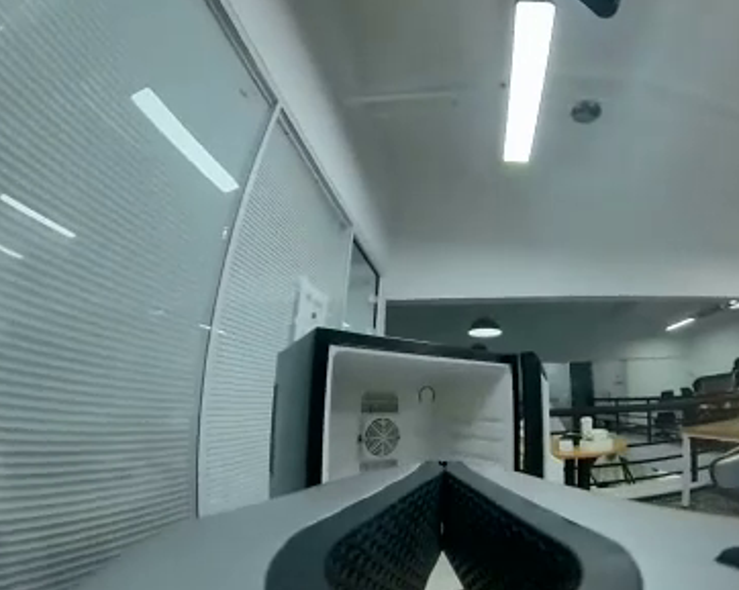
- Depth-wise, the surface at [382, 446] or the surface at [664, 288]: which comes first?
- the surface at [382, 446]
- Depth-wise, the surface at [607, 282] or the surface at [199, 227]: which comes first?
- the surface at [199, 227]
- Depth-wise, the surface at [666, 60] or the surface at [619, 123]: which comes first?
- the surface at [666, 60]
- Range to the surface at [468, 121] in meters?
- 2.51 m
- Straight-line distance, the surface at [619, 123] to the surface at [664, 288] in meters?
- 1.81 m
